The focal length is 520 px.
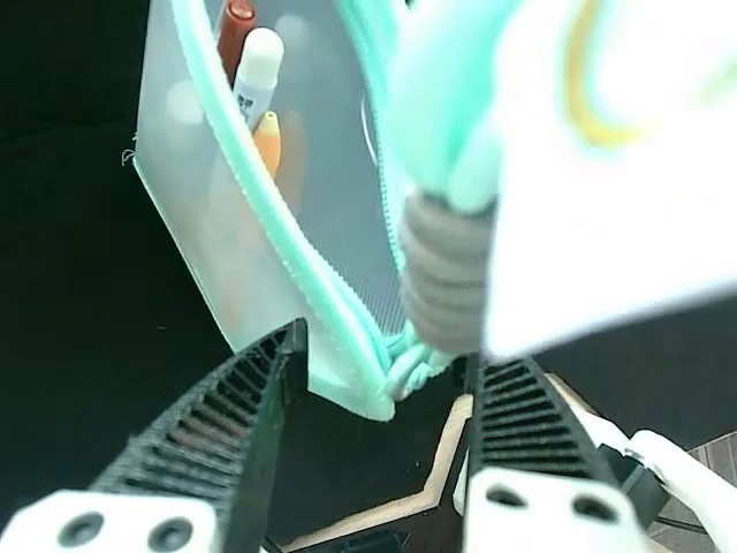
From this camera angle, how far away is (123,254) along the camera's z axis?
359mm

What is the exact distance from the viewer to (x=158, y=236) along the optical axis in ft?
1.173

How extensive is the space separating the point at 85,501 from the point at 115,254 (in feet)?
1.033

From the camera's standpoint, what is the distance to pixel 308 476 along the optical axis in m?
0.315

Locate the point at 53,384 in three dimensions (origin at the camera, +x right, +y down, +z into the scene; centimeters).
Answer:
(-20.0, 7.5, 34.7)

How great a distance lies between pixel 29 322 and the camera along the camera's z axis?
358 mm

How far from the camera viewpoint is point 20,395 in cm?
34.9

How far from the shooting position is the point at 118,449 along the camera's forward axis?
0.332 metres

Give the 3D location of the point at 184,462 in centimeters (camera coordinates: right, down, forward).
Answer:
(-2.8, 3.2, 8.7)

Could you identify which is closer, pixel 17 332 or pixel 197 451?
pixel 197 451

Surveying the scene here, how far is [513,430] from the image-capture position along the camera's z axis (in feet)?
0.305

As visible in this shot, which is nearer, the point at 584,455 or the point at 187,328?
the point at 584,455

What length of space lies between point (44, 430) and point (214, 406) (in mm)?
307

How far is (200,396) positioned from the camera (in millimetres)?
101

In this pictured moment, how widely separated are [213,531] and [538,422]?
0.057m

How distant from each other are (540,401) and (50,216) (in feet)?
1.236

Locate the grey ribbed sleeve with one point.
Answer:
[443,278]
